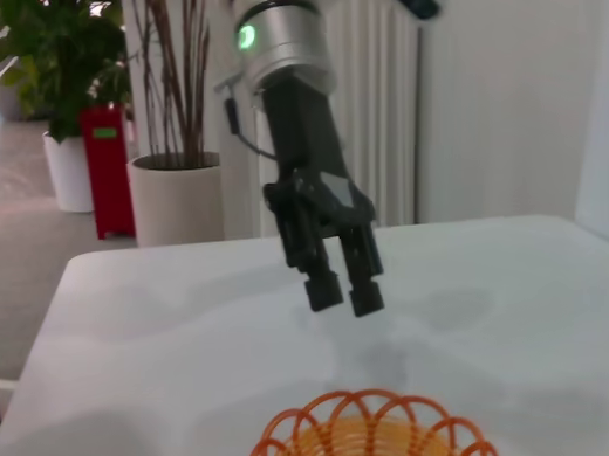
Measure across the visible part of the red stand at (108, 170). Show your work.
Actual span: about 54.0 cm
Edges: (101, 106), (115, 231)
Span in the image = sqrt((115 - 101)^2 + (231 - 106)^2) = 126 px
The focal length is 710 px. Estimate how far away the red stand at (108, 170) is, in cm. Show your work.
Distance from the camera = focal length * actual span / span in the image = 710 * 54.0 / 126 = 304.3 cm
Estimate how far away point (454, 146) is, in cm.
135.9
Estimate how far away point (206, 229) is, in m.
2.31
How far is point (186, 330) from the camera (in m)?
0.60
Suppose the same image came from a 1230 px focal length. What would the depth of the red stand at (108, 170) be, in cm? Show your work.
Distance from the camera = focal length * actual span / span in the image = 1230 * 54.0 / 126 = 527.1 cm
